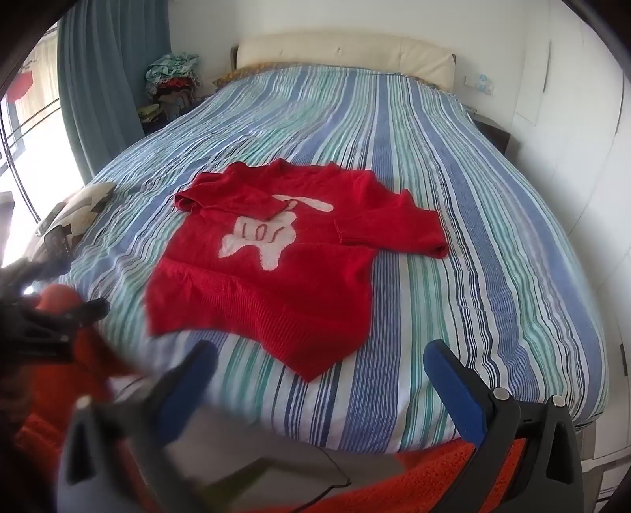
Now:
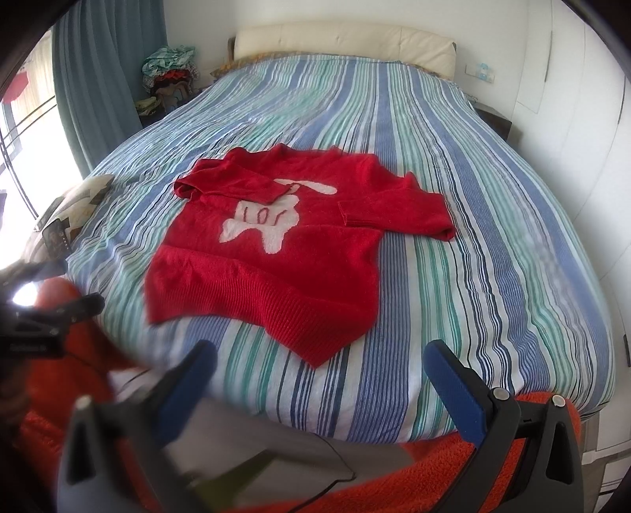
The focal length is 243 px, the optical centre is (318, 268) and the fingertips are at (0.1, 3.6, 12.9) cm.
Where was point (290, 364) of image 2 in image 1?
[284, 377]
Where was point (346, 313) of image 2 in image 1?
[338, 330]
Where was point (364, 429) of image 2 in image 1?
[354, 440]
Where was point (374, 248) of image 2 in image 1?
[368, 266]
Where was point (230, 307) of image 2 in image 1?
[227, 322]
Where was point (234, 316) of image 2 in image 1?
[231, 330]
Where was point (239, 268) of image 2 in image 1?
[237, 284]
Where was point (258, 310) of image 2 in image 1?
[254, 326]
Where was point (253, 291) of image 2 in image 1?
[250, 307]
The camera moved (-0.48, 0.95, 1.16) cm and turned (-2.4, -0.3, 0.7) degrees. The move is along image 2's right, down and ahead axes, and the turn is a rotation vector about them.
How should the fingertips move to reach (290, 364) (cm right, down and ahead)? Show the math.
In image 1: (284, 377)
Lens distortion: small
Without the rotation = (284, 377) rotated by (2.4, 0.3, -0.7) degrees = (287, 365)
Disparity in x = 287 − 290 = -3 px, too small to triangulate
Estimated depth ≈ 23.2 cm
Right of the camera ≈ -2.8 cm
Down from the camera ≈ 9.7 cm
Offset = (right, down, depth) − fingertips = (-2.8, 9.7, 23.2) − (0.1, 3.6, 12.9) = (-2.9, 6.1, 10.3) cm
Between the fingers? no
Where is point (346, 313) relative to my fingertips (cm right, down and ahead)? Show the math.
In image 1: (338, 330)
Lens distortion: small
Without the rotation = (338, 330) rotated by (2.4, 0.3, -0.7) degrees = (340, 319)
Disparity in x = 340 − 346 = -6 px, too small to triangulate
Estimated depth ≈ 25.6 cm
Right of the camera = (x − centre x) × depth ÷ focal length = (346 − 318) × 25.6 ÷ 243 = 2.9 cm
Down from the camera = (y − centre y) × depth ÷ focal length = (313 − 268) × 25.6 ÷ 243 = 4.7 cm
Offset = (right, down, depth) − fingertips = (2.9, 4.7, 25.6) − (0.1, 3.6, 12.9) = (2.8, 1.1, 12.7) cm
Between the fingers? no
